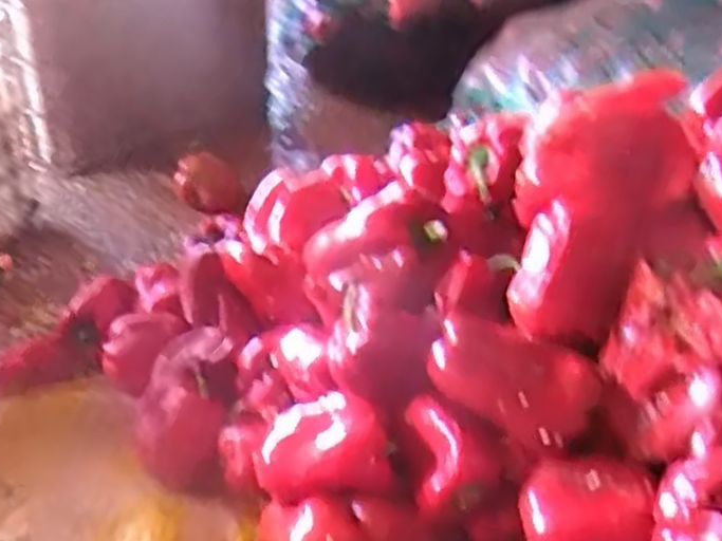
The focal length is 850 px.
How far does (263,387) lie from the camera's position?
738mm

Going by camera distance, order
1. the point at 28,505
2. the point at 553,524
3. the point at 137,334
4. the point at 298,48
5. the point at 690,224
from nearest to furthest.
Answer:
the point at 553,524 < the point at 690,224 < the point at 28,505 < the point at 137,334 < the point at 298,48

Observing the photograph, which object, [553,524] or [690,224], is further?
[690,224]

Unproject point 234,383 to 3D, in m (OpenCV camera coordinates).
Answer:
(-0.114, 0.101, 0.771)

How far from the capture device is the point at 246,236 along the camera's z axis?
85.4cm

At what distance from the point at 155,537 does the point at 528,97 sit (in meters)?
0.702

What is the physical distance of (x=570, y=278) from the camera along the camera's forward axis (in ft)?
2.224

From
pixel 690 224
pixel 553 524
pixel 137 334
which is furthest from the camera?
pixel 137 334

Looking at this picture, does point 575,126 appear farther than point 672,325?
Yes

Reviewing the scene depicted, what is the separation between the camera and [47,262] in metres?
1.107

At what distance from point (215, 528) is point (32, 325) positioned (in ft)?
1.401

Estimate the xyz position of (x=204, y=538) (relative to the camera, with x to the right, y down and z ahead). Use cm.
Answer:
(-12.5, 21.5, 68.8)

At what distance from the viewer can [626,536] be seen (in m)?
0.538

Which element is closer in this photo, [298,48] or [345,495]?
[345,495]

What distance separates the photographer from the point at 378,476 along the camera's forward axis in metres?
0.625

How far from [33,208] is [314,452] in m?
0.751

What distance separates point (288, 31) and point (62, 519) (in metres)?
1.322

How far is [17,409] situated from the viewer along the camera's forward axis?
82.0 cm

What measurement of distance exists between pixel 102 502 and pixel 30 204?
0.594m

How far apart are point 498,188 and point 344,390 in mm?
247

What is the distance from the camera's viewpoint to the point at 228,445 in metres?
0.725

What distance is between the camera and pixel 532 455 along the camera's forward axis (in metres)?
0.602

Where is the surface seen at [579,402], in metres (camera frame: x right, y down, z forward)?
(0.157, 0.095, 0.603)
